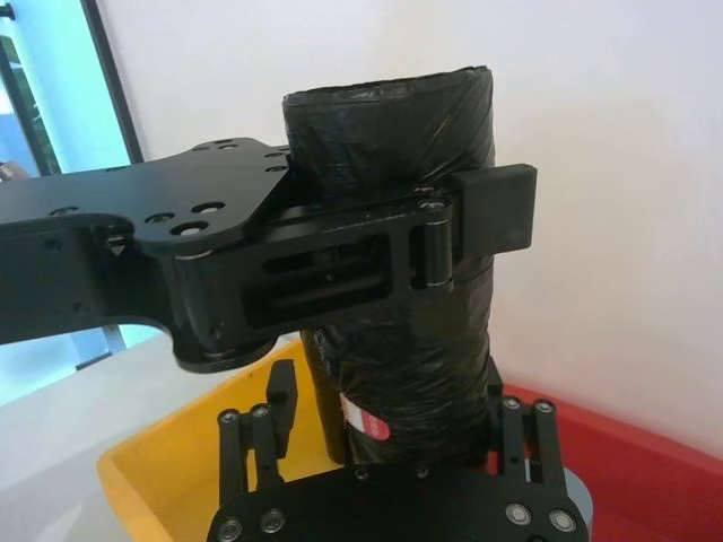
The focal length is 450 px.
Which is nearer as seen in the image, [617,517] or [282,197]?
[282,197]

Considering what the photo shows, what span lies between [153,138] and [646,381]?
0.74 meters

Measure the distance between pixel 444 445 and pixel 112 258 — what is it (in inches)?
4.18

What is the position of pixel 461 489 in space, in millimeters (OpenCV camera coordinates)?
(21, 46, 93)

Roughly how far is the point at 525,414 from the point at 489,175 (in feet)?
0.23

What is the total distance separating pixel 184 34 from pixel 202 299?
21.91 inches

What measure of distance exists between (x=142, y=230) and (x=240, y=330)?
2.9 centimetres

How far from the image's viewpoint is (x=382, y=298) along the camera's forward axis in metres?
0.11

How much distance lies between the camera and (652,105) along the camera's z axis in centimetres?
24.5

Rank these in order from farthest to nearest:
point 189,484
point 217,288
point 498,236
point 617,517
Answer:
point 189,484 → point 617,517 → point 498,236 → point 217,288

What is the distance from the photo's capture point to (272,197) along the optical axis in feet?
0.35

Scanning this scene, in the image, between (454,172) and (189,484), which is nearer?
(454,172)

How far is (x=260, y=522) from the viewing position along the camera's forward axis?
3.44 inches

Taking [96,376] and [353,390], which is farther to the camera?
[96,376]

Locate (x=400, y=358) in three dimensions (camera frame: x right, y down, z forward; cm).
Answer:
(1.1, 2.6, 13.1)

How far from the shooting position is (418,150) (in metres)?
0.11

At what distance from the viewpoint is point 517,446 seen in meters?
0.12

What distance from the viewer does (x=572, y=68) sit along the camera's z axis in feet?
0.87

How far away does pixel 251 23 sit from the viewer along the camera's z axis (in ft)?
1.46

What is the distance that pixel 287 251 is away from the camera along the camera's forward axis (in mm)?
96

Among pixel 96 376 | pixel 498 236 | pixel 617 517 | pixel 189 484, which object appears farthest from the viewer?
pixel 96 376

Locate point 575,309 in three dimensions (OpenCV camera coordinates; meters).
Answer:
(0.157, 0.029, 0.327)
